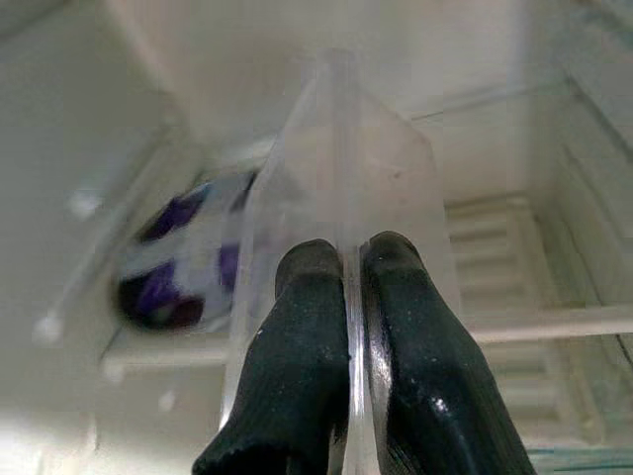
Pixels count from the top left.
Seen from the camera, of the spot at (570, 262) and the spot at (507, 42) the further one is the spot at (570, 262).
Relative to the camera, the spot at (547, 167) sits at a depth of 34.9 cm.
Measured from the camera, the spot at (388, 455) is 6.3 cm away.
The real-world distance between the spot at (547, 167) and the spot at (186, 118) is approximately 33.6 cm.
The spot at (153, 429) sits 32.4 cm from the camera.
